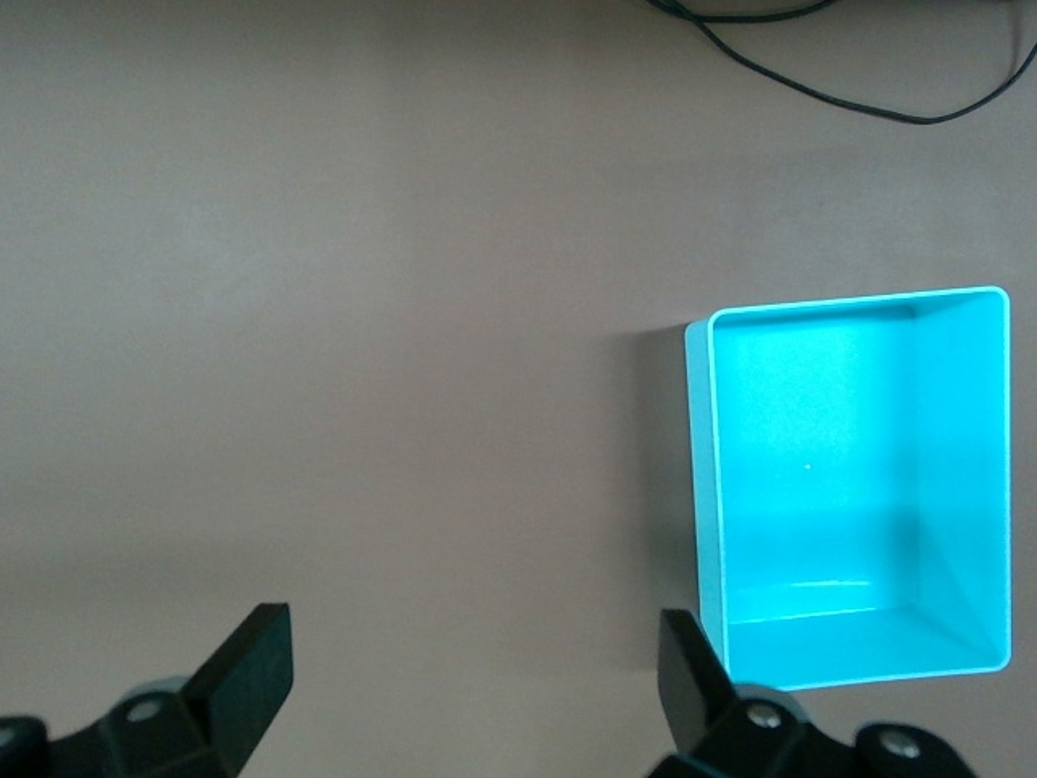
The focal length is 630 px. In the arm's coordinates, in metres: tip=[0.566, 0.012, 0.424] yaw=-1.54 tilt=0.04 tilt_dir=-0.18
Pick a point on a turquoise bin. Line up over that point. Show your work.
Turquoise bin: at (700, 488)
Spot straight below the gripper: (502, 421)
Gap right in the image ≈ 0.177 m
Gap up in the image ≈ -0.060 m
Image right, in the arm's axes = (cos(yaw), sin(yaw)) = (cos(-1.54), sin(-1.54)) = (0.031, -1.000)
Image up, in the arm's axes = (-sin(yaw), cos(yaw)) = (1.000, 0.031)
Move = gap right * image right + gap up * image up = 0.177 * (0.031, -1.000) + (-0.060) * (1.000, 0.031) = (-0.055, -0.179) m
Goal = tip + move = (0.566, 0.012) + (-0.055, -0.179) = (0.511, -0.167) m
Distance to move = sqrt((-0.055)^2 + (-0.179)^2) = 0.187 m
Lined up before the move (within 0.02 m)? 0.187 >= 0.02, so no
